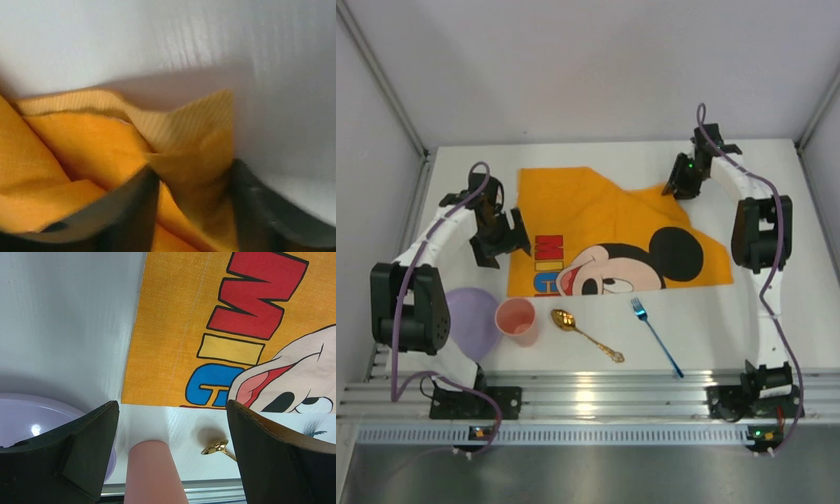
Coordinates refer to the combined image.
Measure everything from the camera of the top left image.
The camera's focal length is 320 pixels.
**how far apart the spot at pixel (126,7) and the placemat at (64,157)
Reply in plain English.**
Approximately 118 mm.

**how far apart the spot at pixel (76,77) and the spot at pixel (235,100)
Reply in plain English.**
Approximately 92 mm.

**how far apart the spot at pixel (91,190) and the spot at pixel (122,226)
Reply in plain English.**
Approximately 129 mm.

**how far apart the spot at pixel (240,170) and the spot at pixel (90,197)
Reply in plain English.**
Approximately 107 mm.

